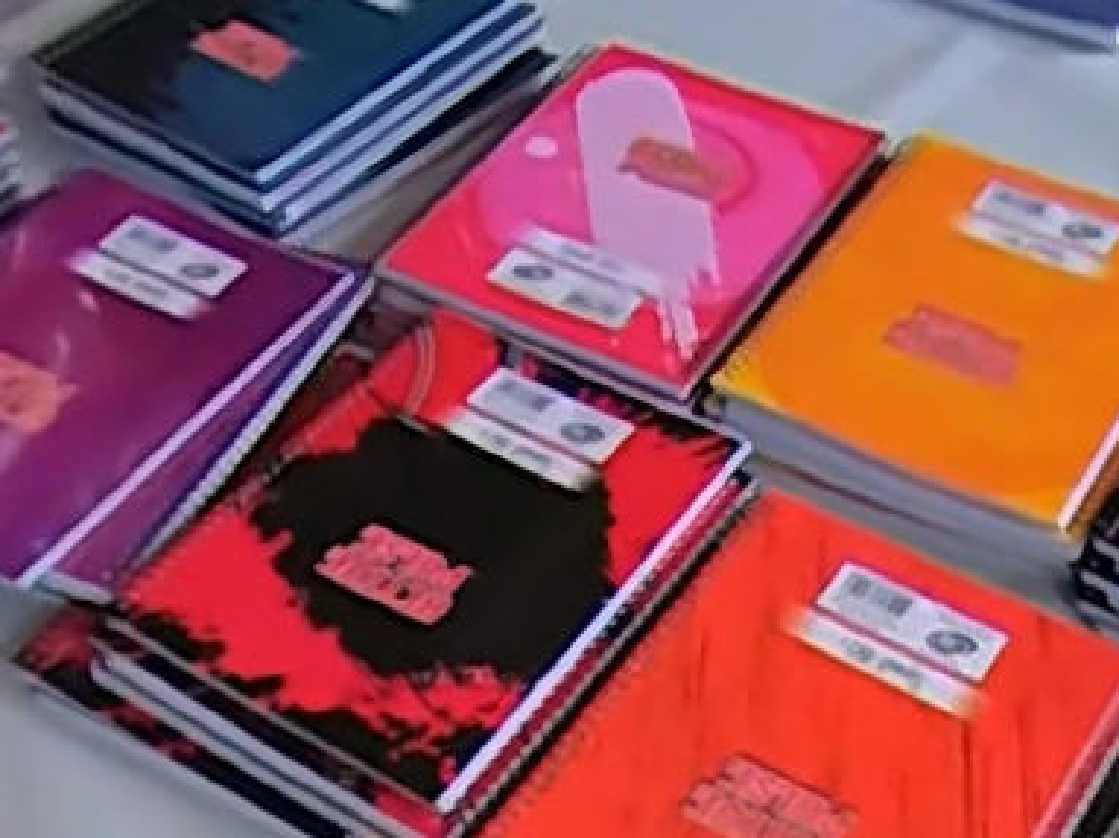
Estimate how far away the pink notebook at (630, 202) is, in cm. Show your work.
Edges: (383, 274), (880, 136)
Real size: about 22.9 cm
Apparent size = sqrt((880 - 383)^2 + (274 - 136)^2) = 516 px
Focal length: about 1740 px
Depth = focal length * real size / apparent size = 1740 * 22.9 / 516 = 77.2 cm
